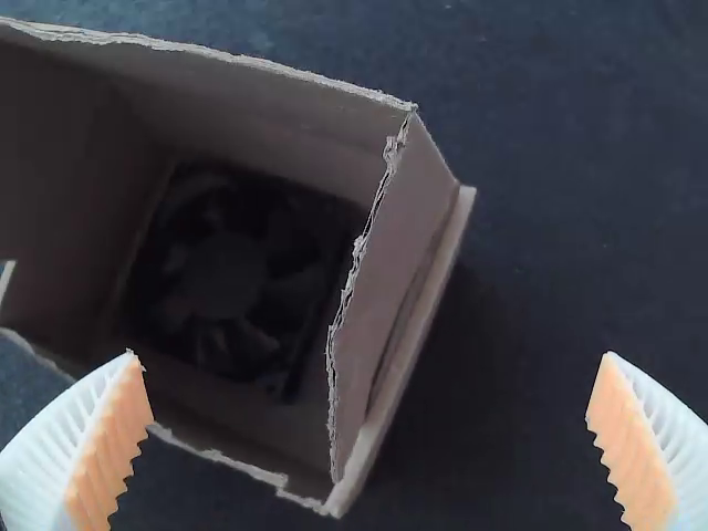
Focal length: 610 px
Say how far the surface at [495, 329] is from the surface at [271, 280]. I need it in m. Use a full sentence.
The direct distance between the surface at [495, 329] and the surface at [271, 280] works out to 0.109 meters.
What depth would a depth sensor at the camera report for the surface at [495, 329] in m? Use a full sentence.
The depth at the surface at [495, 329] is 0.291 meters.
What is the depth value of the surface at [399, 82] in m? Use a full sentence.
The range from the camera to the surface at [399, 82] is 0.326 meters.
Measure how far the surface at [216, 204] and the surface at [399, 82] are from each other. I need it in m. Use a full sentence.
As the crow flies, the surface at [216, 204] to the surface at [399, 82] is 0.122 meters.
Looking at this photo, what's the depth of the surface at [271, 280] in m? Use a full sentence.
The surface at [271, 280] sits 0.281 meters from the camera.
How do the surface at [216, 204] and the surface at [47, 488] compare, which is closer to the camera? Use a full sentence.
Of the surface at [216, 204] and the surface at [47, 488], the lower depth value goes to the surface at [47, 488].
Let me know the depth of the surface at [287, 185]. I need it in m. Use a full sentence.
The surface at [287, 185] lies at roughly 0.294 meters from the camera.
